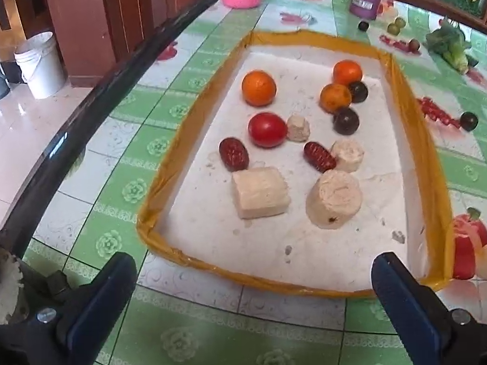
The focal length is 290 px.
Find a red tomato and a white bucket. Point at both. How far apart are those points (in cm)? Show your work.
Red tomato: pixel (266, 127), depth ≈ 22.5 cm
White bucket: pixel (36, 56), depth ≈ 123.0 cm
Difference across the image ≈ 144.4 cm
Depth difference = 123.0 - 22.5 = 100.5 cm
Total distance = √(difference across the image² + depth difference²) = √(144.4² + 100.5²) = 175.9 cm
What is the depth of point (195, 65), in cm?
32.6
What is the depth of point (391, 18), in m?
0.538
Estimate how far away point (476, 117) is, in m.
0.281
